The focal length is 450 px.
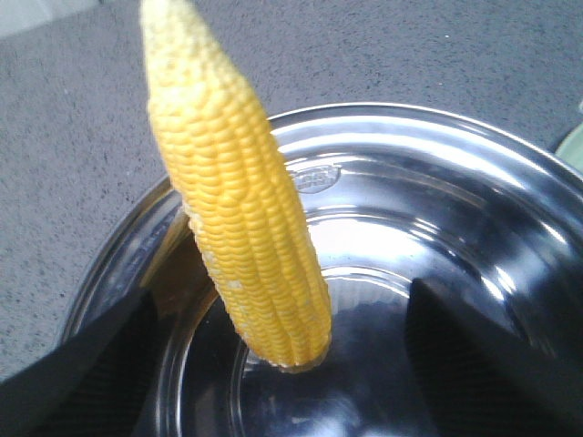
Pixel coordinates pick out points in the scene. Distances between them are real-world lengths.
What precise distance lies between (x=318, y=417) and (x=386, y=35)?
1.056 feet

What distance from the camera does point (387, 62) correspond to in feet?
1.265

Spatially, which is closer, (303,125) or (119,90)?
(303,125)

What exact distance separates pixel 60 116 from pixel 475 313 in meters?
0.396

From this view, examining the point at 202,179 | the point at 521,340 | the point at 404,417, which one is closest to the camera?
the point at 521,340

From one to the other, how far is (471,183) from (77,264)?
0.887 feet

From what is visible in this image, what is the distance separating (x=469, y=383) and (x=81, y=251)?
1.009 ft

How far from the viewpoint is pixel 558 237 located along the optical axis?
0.187 metres

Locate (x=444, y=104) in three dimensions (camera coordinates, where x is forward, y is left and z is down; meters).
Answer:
(0.359, -0.132, -0.077)

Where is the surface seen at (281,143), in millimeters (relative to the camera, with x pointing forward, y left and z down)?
(215, -1, -27)

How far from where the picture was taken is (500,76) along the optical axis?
0.368 metres

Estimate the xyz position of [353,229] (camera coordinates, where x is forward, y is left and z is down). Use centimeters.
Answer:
(24.6, -4.1, 1.6)

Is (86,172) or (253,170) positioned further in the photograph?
(86,172)

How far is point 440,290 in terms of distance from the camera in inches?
4.23

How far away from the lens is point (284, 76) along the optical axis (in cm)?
39.3

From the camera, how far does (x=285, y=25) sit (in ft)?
1.379

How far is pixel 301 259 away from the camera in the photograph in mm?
149

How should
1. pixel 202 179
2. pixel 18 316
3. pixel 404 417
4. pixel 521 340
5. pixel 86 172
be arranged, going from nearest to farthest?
pixel 521 340, pixel 202 179, pixel 404 417, pixel 18 316, pixel 86 172

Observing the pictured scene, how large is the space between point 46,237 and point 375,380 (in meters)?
0.264

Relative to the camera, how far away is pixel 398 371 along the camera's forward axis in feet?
0.709

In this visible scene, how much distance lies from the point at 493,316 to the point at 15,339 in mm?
302

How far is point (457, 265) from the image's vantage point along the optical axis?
0.767 ft

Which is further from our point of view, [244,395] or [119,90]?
[119,90]
